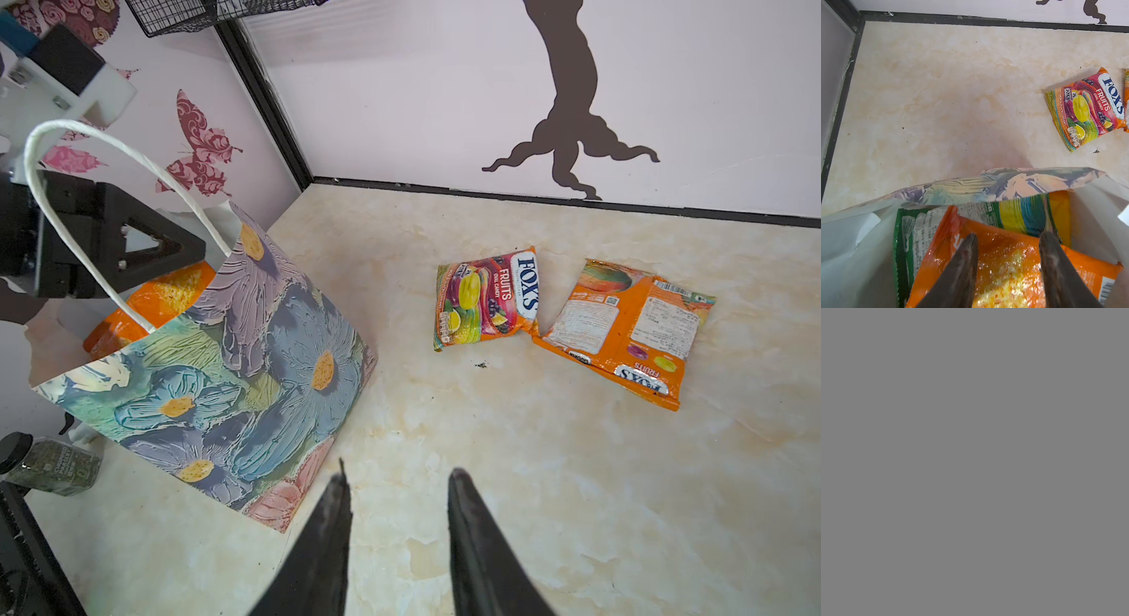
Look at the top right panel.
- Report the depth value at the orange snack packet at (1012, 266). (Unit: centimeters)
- 11.2 centimeters
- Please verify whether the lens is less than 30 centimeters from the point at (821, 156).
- no
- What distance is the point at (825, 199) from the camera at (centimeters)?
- 38.5 centimeters
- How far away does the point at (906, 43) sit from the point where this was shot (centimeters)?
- 43.2 centimeters
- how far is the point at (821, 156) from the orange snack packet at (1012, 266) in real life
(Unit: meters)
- 0.500 meters
